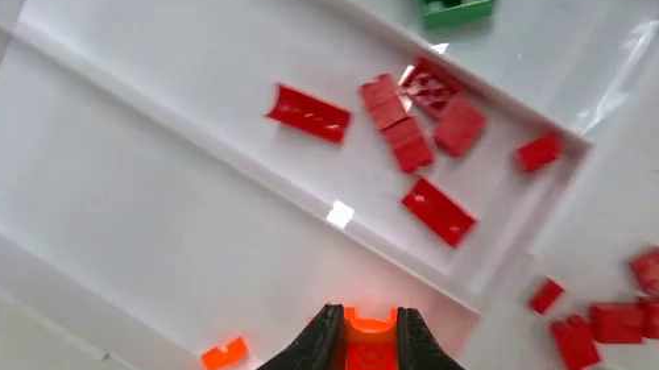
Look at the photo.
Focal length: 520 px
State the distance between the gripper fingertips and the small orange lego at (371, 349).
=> 11 millimeters.
